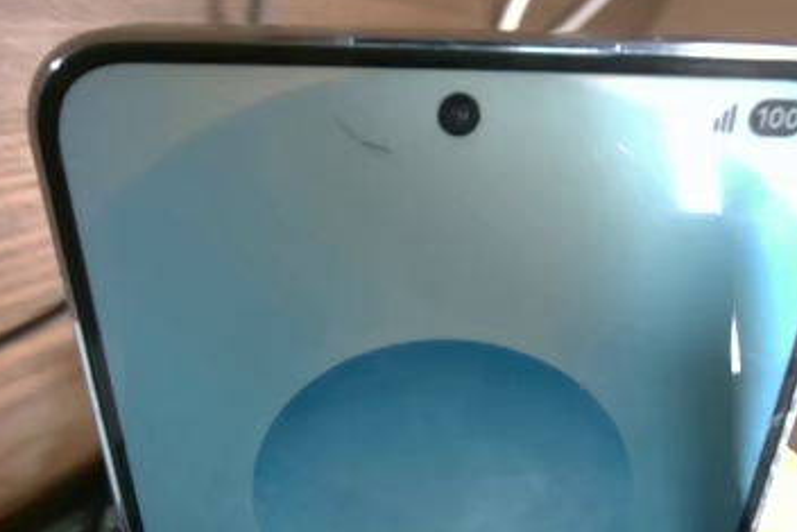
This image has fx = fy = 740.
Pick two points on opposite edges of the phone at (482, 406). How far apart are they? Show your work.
Actual size ~ 6.8 cm
Edge pixels: (93, 396), (790, 414)
Size in pixels = sqrt((790 - 93)**2 + (414 - 396)**2) = 697 px
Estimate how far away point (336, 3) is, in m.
0.29
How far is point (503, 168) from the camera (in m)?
0.06
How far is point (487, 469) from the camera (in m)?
0.07
